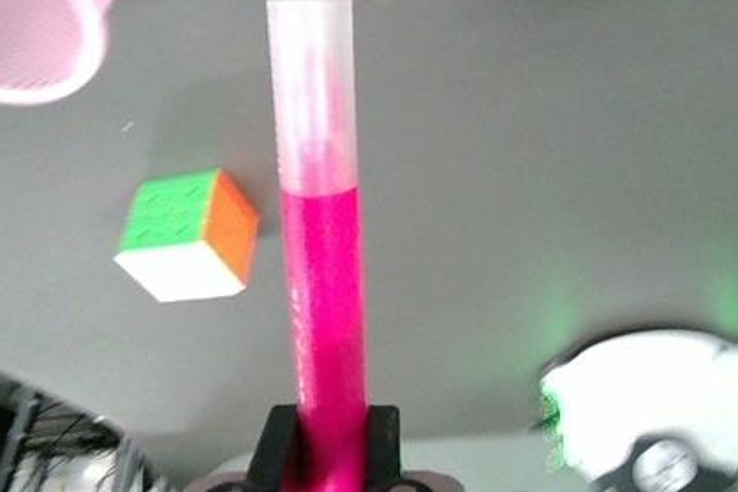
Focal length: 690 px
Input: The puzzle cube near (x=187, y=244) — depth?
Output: 0.420 metres
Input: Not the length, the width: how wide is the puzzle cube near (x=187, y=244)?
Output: 0.090 metres
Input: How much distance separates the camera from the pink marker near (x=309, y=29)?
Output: 0.121 metres
